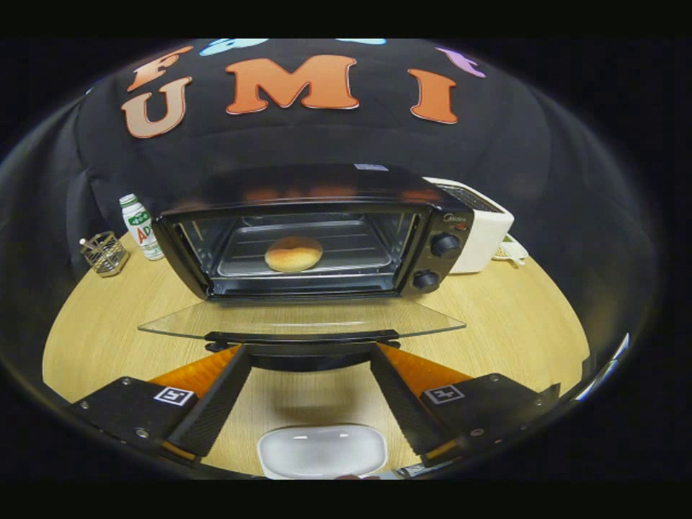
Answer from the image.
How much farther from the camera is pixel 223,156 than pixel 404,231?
24.5 cm
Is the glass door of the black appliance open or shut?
The door is open.
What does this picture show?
A gripper is in front of a black toaster oven with a round piece of bread inside, on a wooden table with a dark cloth behind it.
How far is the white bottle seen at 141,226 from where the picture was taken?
27.4 cm
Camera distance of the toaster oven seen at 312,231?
38.6 cm
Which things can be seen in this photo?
There is a black toaster oven, a round bread, a white dish, a white and green bottle, a small wire holder, a white appliance, colourful letters and a gripper.
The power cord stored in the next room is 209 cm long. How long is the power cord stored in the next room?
209 cm
